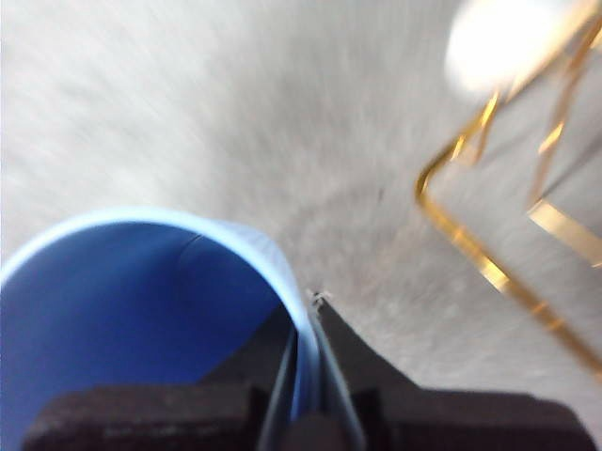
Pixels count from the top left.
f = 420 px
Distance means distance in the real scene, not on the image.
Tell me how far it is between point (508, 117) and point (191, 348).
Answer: 7.3 inches.
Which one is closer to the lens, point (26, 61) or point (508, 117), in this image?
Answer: Point (508, 117).
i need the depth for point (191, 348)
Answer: 7.1 inches.
